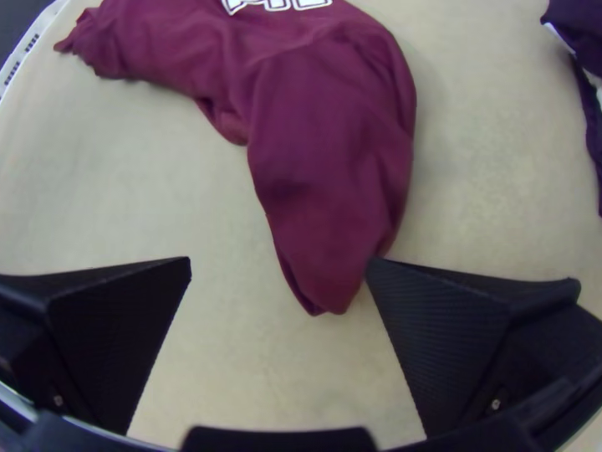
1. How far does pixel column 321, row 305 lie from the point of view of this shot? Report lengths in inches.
about 5.6 in
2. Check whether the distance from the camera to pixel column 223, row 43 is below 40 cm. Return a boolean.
true
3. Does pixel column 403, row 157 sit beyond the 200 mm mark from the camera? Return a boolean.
false
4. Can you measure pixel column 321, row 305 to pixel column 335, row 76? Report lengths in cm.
about 12.3 cm
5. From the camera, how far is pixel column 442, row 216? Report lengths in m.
about 0.162 m
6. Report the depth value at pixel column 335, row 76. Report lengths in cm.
about 14.2 cm
